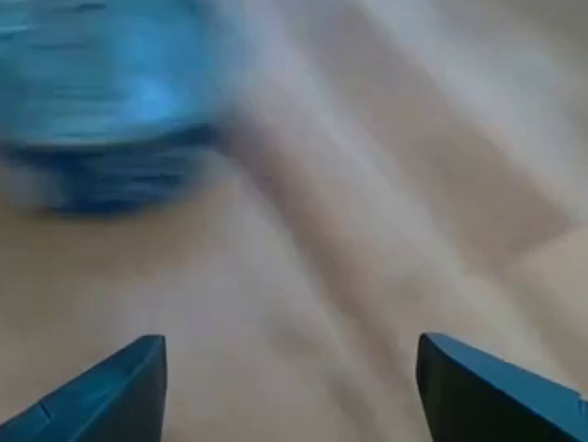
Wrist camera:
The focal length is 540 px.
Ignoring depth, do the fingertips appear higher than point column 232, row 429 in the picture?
Yes.

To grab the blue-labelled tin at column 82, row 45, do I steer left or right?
The answer is left.

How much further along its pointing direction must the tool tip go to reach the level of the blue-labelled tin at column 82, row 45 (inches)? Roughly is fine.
3 in from the fingertips.

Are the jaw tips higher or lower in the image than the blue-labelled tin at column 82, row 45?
The jaw tips are lower in the image.

